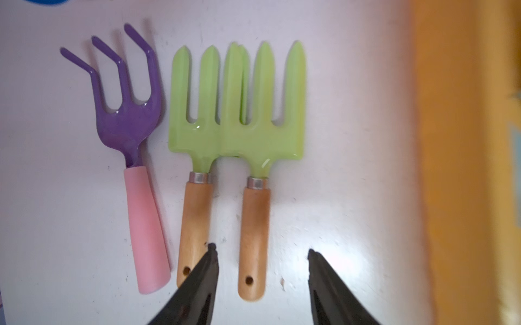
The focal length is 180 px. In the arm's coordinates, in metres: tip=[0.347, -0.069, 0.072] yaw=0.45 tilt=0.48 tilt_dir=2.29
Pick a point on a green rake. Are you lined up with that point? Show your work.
Green rake: pixel (262, 140)
Spot straight below the gripper: (269, 228)
Error right in the image ≈ -0.006 m
Error up in the image ≈ 0.064 m
Image right, in the arm's axes = (cos(yaw), sin(yaw)) = (cos(0.45), sin(0.45)) = (0.900, 0.435)
Image up, in the arm's axes = (-sin(yaw), cos(yaw)) = (-0.435, 0.900)
Move = error right × image right + error up × image up = -0.006 × (0.900, 0.435) + 0.064 × (-0.435, 0.900) = (-0.033, 0.055) m
Goal = tip + move = (0.347, -0.069) + (-0.033, 0.055) = (0.314, -0.014) m
Distance to move = √((-0.033)² + 0.055²) = 0.064 m
Lined up (within 0.02 m)? 0.064 ≥ 0.02, so no
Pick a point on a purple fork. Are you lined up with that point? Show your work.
Purple fork: pixel (127, 121)
Spot straight below the gripper: (269, 228)
Error right in the image ≈ -0.133 m
Error up in the image ≈ 0.084 m
Image right, in the arm's axes = (cos(yaw), sin(yaw)) = (cos(0.45), sin(0.45)) = (0.900, 0.435)
Image up, in the arm's axes = (-sin(yaw), cos(yaw)) = (-0.435, 0.900)
Move = error right × image right + error up × image up = -0.133 × (0.900, 0.435) + 0.084 × (-0.435, 0.900) = (-0.156, 0.018) m
Goal = tip + move = (0.347, -0.069) + (-0.156, 0.018) = (0.191, -0.051) m
Distance to move = √((-0.156)² + 0.018²) = 0.157 m
Lined up (within 0.02 m)? 0.157 ≥ 0.02, so no
